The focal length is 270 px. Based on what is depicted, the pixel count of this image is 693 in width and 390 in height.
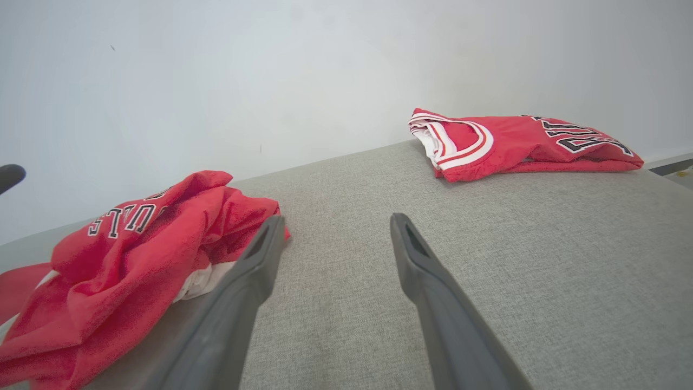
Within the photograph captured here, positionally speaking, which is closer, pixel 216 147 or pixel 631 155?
pixel 631 155

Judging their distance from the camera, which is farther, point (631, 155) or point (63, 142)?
point (63, 142)

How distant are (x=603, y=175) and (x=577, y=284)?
0.165 meters

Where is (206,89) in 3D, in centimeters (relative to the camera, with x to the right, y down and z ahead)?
(-27.0, -23.8, 50.0)

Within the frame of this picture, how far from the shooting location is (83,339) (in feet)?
0.442

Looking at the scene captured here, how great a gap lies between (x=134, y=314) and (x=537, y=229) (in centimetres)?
28.8

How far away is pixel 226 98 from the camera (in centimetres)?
51.1

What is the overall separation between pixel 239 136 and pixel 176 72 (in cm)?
15.2

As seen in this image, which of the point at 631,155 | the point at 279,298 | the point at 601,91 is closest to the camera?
the point at 279,298

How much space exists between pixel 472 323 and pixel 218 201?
7.87 inches

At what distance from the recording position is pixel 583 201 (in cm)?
22.8

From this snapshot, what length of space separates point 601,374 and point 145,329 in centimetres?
25.2

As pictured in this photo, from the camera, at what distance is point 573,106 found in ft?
1.890

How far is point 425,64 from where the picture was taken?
514mm

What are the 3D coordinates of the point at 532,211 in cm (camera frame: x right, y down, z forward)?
(16.0, -0.2, 22.8)

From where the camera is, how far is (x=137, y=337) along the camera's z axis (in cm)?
15.2

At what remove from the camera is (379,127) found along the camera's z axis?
56.7 cm

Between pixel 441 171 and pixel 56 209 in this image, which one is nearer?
pixel 441 171

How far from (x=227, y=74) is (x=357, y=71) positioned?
0.805ft

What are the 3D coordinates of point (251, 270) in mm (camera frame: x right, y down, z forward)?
(-30, 17, 81)

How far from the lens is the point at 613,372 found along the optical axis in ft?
0.413

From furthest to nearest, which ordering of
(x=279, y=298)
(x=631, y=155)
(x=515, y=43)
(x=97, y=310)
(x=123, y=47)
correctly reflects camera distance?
(x=515, y=43) > (x=123, y=47) > (x=631, y=155) > (x=279, y=298) > (x=97, y=310)

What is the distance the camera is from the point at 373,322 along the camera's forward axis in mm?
172
